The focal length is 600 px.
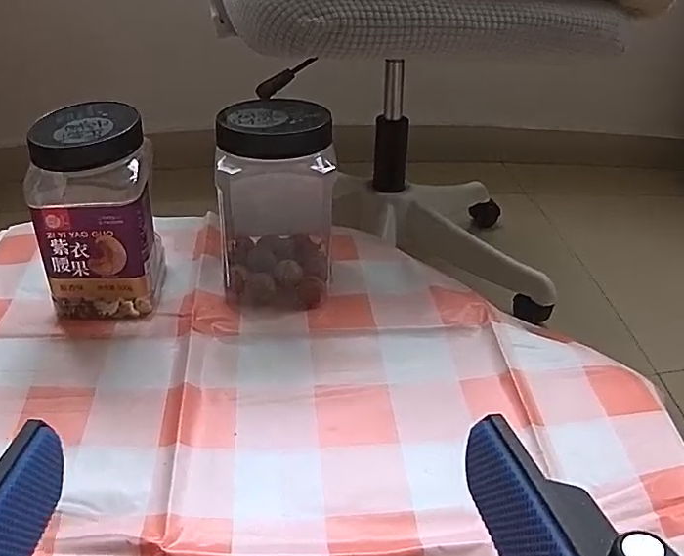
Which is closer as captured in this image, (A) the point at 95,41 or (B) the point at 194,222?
(B) the point at 194,222

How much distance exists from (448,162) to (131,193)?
110.7cm

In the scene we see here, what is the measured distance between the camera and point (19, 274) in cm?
53.6

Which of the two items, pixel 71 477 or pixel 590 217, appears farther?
pixel 590 217

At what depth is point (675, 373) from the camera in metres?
0.839

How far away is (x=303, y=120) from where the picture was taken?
457 millimetres

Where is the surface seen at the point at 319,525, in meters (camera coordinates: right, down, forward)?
(-0.011, 0.148, 0.340)

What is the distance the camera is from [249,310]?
504mm

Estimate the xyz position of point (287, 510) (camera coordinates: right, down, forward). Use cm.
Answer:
(-3.0, 14.2, 34.7)

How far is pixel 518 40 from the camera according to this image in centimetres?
55.6

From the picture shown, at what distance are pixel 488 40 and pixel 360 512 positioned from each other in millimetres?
439

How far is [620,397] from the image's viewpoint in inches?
17.17

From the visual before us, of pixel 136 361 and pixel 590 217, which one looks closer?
pixel 136 361

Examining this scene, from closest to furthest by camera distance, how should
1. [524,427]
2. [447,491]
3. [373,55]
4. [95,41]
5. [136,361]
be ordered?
[447,491] < [524,427] < [136,361] < [373,55] < [95,41]

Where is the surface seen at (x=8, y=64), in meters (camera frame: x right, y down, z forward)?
(-0.733, -0.484, 1.135)

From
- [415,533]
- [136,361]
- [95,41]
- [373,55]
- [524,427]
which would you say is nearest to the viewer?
[415,533]

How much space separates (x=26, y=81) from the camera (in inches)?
45.97

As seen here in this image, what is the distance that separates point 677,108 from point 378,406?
1.444 m

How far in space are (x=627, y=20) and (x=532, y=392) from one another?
18.93 inches

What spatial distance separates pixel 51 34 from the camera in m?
1.122

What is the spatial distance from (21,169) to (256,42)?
100.5 cm

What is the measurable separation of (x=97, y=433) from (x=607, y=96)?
1436 mm

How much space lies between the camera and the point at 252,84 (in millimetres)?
1278
